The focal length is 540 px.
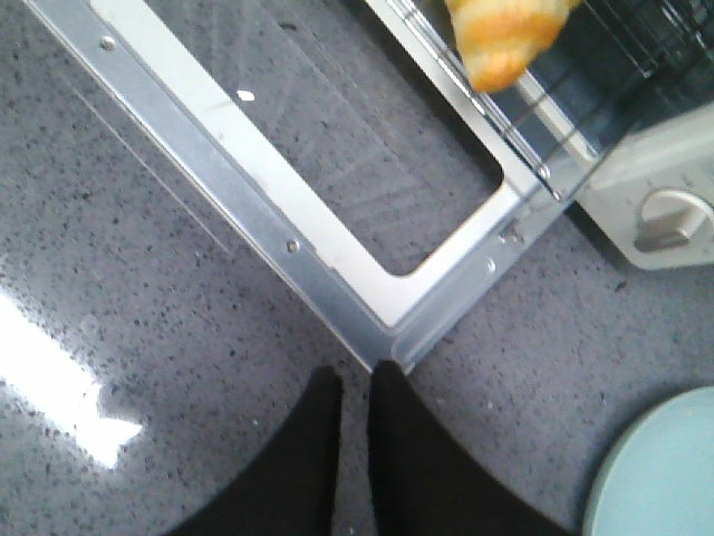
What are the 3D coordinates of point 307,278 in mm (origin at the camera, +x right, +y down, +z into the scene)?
(-26, 11, 259)

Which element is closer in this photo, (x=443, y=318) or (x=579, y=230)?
(x=443, y=318)

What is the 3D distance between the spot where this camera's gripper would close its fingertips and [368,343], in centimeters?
14.9

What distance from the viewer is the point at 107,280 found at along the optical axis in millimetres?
262

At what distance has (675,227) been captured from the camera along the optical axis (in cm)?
26.7

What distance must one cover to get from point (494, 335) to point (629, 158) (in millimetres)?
121

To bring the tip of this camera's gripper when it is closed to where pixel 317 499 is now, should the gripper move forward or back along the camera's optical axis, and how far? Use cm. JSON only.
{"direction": "back", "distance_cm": 2.4}

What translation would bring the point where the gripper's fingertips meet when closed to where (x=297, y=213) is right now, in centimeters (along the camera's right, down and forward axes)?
(-3.1, -5.2, 14.5)

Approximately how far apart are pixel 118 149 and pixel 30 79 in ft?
0.167

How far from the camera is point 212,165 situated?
0.820 ft

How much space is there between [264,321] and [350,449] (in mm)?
81

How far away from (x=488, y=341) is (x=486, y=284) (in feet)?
0.170

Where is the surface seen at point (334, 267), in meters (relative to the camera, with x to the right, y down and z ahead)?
(-0.013, 0.005, 0.265)

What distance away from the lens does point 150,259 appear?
27.0cm

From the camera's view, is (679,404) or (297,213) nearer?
(297,213)

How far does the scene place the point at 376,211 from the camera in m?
0.313

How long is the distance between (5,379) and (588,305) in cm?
32.0

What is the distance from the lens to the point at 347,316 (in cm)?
26.4

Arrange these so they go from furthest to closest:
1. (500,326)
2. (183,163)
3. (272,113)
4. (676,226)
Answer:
(500,326) > (272,113) > (676,226) > (183,163)

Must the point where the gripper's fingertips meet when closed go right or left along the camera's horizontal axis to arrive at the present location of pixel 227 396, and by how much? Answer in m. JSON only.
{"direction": "left", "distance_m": 0.067}

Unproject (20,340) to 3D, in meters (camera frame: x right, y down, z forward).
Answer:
(-0.153, 0.038, 0.248)

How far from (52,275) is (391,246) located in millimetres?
170

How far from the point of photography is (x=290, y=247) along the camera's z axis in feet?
0.848

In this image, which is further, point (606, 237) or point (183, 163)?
point (606, 237)

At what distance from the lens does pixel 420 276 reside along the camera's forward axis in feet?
0.914

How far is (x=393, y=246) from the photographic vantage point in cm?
31.2

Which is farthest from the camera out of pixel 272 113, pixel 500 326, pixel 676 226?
pixel 500 326
